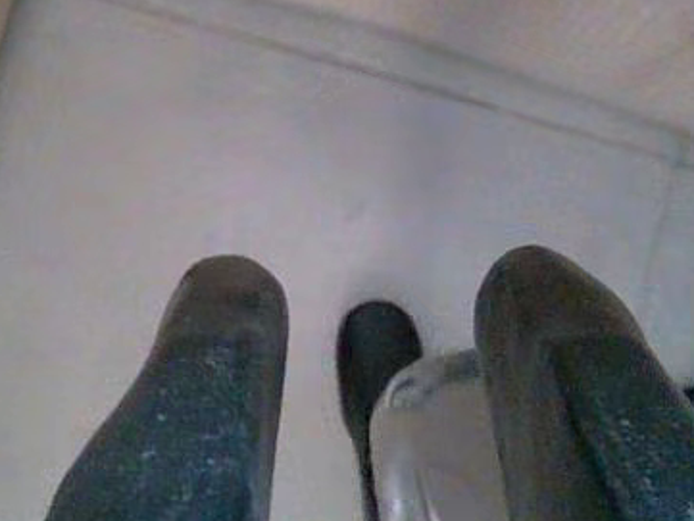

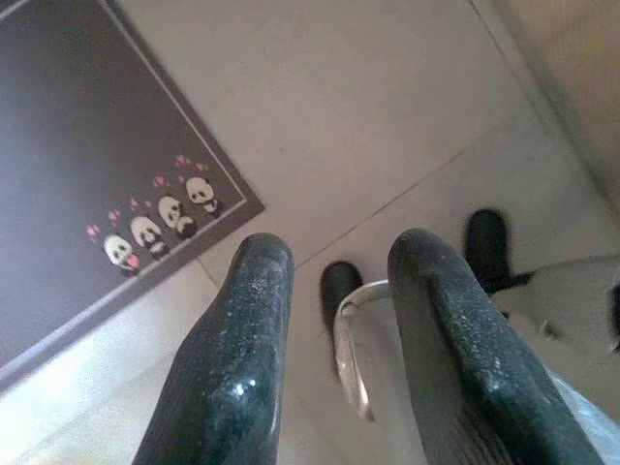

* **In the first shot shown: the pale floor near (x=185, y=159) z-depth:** 643 millimetres
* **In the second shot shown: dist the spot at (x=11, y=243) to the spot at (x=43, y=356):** 180 millimetres
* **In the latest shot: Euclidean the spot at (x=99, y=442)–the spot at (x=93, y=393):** 81 millimetres
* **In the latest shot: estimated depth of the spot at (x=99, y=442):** 615 millimetres
